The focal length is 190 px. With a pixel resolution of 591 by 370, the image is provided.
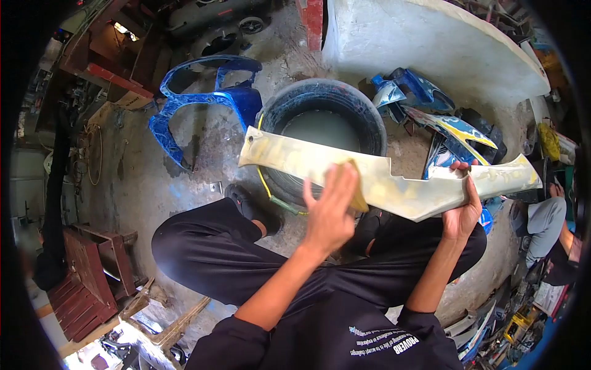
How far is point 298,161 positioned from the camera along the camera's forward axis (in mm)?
388

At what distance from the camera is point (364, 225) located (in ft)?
2.176

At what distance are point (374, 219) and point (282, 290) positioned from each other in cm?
45.9

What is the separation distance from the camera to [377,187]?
31.5cm

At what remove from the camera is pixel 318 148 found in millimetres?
378

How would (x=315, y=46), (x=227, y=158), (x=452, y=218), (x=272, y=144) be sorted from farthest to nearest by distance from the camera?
(x=227, y=158), (x=315, y=46), (x=272, y=144), (x=452, y=218)

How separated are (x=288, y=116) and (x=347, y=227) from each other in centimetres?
38.6

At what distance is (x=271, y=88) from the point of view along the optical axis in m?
0.696

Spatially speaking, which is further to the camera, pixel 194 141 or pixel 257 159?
pixel 194 141

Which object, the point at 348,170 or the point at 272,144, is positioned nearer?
the point at 348,170

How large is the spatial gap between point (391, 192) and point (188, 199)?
80.8cm

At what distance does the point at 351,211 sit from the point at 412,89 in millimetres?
495

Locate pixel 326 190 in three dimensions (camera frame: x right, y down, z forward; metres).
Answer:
(0.051, -0.002, 0.348)

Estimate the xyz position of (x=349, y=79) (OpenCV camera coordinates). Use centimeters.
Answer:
(18.1, -40.2, 58.0)

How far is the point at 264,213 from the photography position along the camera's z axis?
719 mm

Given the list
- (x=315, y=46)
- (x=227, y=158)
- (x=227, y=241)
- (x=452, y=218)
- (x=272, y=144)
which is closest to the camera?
(x=452, y=218)

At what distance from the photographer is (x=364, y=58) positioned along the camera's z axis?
0.453 metres

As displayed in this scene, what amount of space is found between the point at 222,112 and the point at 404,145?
0.760m

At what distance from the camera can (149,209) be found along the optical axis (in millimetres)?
778

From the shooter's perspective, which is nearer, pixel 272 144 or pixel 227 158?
pixel 272 144

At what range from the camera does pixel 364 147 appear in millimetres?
542

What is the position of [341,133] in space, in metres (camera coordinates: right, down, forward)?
(0.137, -0.182, 0.577)

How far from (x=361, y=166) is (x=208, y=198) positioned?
65.8 centimetres
